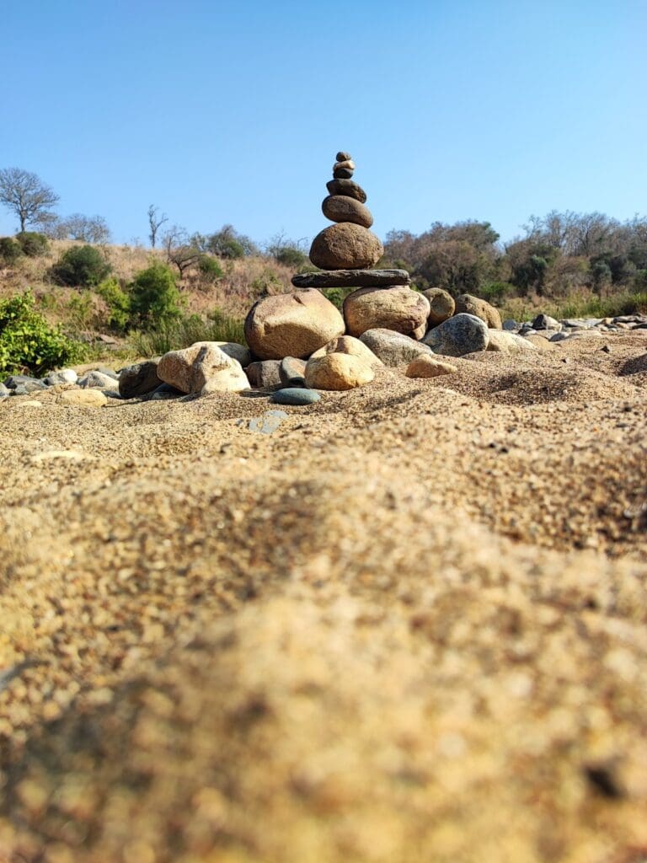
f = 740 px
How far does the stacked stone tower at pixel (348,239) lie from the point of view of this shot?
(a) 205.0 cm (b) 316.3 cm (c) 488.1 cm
a
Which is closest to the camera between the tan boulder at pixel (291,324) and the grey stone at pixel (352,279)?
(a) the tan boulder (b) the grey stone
a
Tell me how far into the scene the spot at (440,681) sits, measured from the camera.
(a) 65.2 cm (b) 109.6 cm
a
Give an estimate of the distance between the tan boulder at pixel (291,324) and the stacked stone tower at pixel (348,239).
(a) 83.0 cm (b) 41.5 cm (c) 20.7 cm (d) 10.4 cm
b
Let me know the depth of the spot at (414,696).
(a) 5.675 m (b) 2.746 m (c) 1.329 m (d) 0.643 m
d
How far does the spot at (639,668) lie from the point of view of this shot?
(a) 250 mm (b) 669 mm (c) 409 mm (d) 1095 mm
b
